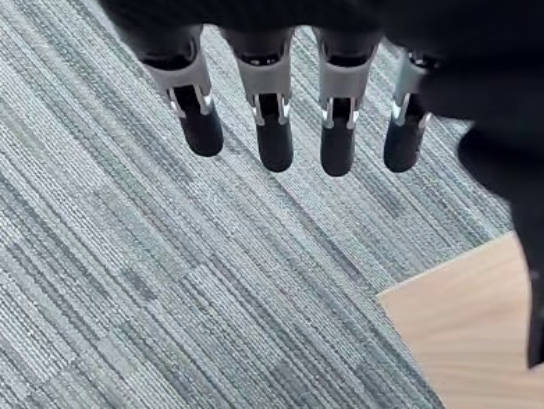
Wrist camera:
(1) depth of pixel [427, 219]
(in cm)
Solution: 59.5 cm.
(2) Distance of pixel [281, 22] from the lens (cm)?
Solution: About 8.7 cm from the camera.
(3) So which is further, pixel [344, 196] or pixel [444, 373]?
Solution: Farther: pixel [344, 196]
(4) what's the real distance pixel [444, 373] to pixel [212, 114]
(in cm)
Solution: roughly 38.9 cm
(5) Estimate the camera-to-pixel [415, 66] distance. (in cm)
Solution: 11.5 cm or so.
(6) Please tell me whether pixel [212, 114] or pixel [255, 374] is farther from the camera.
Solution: Pixel [255, 374] is further.
